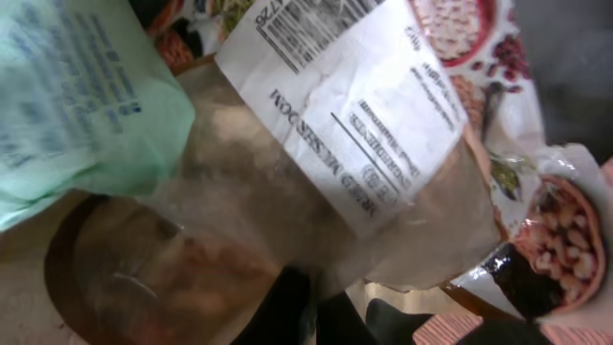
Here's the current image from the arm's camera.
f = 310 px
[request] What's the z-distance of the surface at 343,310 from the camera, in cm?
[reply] 6.7
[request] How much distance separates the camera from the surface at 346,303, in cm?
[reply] 7.0
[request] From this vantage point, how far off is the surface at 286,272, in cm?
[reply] 8.7
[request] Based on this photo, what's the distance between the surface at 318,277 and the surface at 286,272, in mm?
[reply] 9
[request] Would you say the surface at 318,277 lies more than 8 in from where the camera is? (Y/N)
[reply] N
